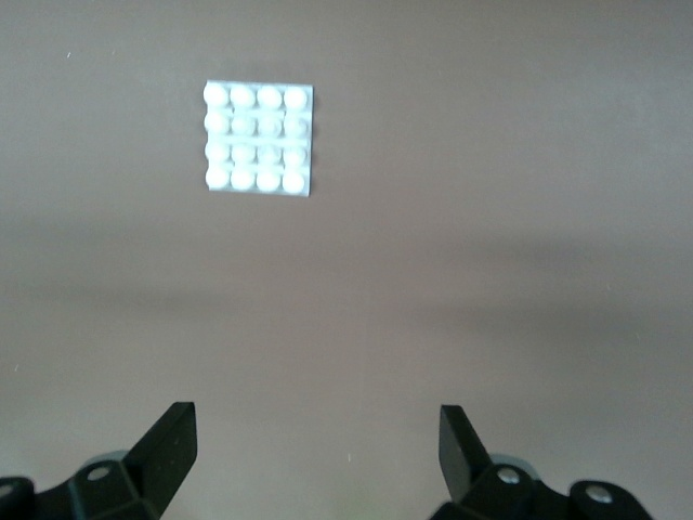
camera to the point at column 122, row 206 distance pls
(A) 22 in
(B) 40 in
(A) 22 in
So how far away from us is the point at column 227, row 20 in this picture?
(A) 9 in
(B) 19 in
(C) 13 in
(B) 19 in
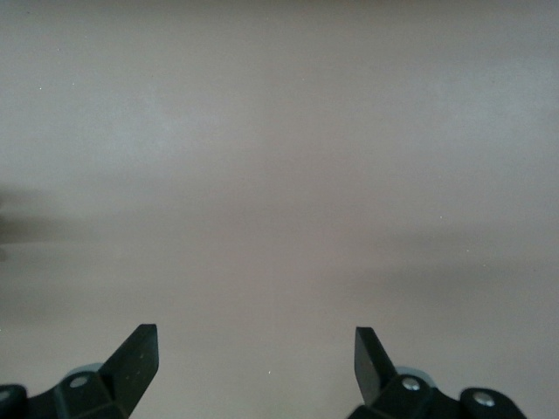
camera to the point at column 135, row 147 distance pls
(A) 35 in
(B) 23 in
(B) 23 in
So how far away from us is the point at column 344, row 129 in this picture?
(A) 13 in
(B) 23 in
(C) 8 in
(D) 4 in
(B) 23 in
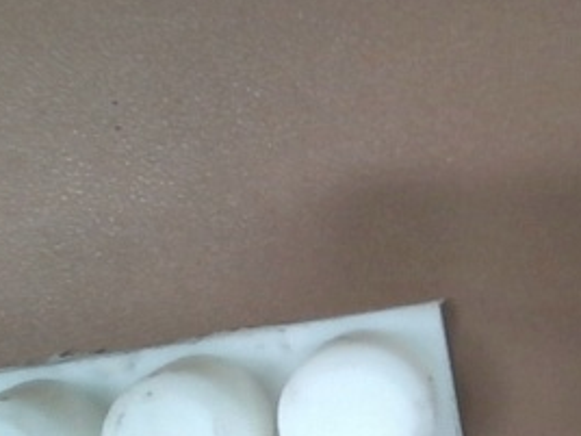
camera to the point at column 495, row 244 distance pls
(A) 3 in
(B) 6 in
(B) 6 in
So how far away from us is the point at column 207, row 9 in this picture?
(A) 27 in
(B) 13 in
(C) 6 in
(D) 55 in
(C) 6 in
